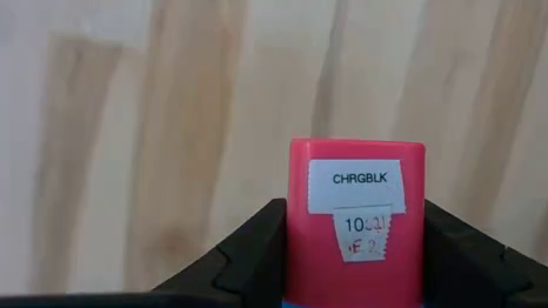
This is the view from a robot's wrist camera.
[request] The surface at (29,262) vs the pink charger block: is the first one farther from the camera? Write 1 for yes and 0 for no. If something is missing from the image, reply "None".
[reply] 1
